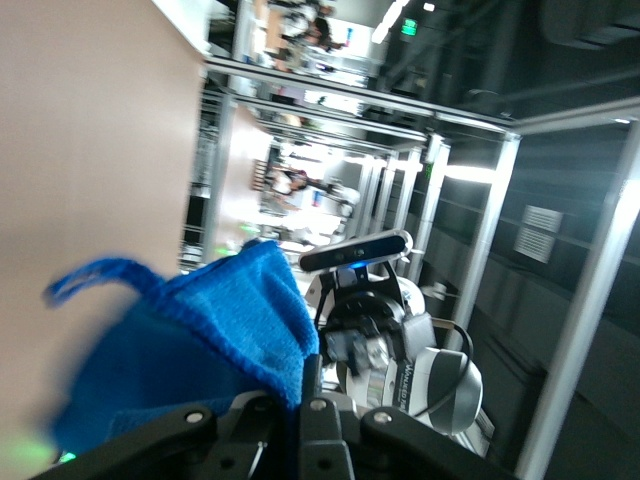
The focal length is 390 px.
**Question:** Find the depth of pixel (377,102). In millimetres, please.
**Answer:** roughly 1300 mm

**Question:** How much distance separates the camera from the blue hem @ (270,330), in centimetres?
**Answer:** roughly 18.9 cm

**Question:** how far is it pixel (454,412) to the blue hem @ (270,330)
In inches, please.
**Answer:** roughly 9.3 in

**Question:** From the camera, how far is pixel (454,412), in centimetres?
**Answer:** roughly 34.3 cm

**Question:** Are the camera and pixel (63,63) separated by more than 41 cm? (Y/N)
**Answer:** Y

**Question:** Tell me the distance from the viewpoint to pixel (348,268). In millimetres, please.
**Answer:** roughly 343 mm

